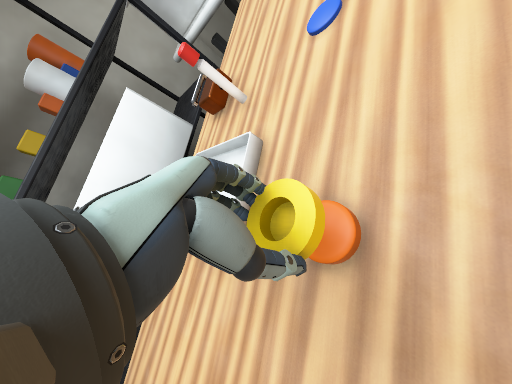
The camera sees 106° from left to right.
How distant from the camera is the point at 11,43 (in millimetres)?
1367

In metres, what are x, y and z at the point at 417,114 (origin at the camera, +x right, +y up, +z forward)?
(0.159, 0.076, 0.189)

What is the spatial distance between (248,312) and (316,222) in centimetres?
20.3

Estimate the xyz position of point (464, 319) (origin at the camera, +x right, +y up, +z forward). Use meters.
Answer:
(0.141, -0.086, 0.130)

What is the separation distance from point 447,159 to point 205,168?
198mm

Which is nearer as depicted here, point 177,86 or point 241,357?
point 241,357

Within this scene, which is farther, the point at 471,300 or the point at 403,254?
the point at 403,254

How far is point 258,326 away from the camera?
0.801 feet

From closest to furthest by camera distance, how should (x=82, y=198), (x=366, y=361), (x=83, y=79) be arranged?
(x=366, y=361)
(x=82, y=198)
(x=83, y=79)

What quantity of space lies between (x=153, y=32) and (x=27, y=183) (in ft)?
6.726

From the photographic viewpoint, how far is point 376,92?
0.745 feet

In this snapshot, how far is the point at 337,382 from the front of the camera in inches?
6.65

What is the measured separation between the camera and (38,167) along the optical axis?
31.35 inches

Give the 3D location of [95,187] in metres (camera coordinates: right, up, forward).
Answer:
(-0.668, 0.019, 0.800)

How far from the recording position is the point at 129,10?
186.8cm

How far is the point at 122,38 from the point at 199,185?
2571 millimetres

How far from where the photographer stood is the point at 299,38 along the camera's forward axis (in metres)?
0.380

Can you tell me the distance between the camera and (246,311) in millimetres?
265

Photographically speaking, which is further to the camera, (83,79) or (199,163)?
(83,79)

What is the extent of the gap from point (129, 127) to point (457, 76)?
3.501 ft

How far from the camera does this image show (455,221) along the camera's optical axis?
14.7 centimetres

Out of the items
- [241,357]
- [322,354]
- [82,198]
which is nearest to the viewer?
[322,354]

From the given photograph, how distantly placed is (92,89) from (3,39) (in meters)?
0.860
